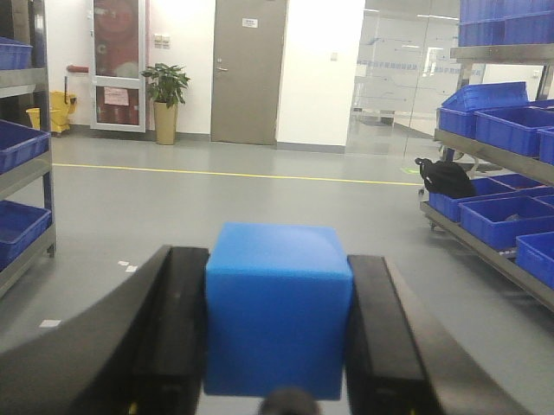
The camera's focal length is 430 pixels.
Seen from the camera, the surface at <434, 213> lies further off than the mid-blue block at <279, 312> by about two hundred sixty-six centimetres.
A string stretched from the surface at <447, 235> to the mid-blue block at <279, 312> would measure three hundred thirteen centimetres.
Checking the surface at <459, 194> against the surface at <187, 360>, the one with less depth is the surface at <187, 360>.
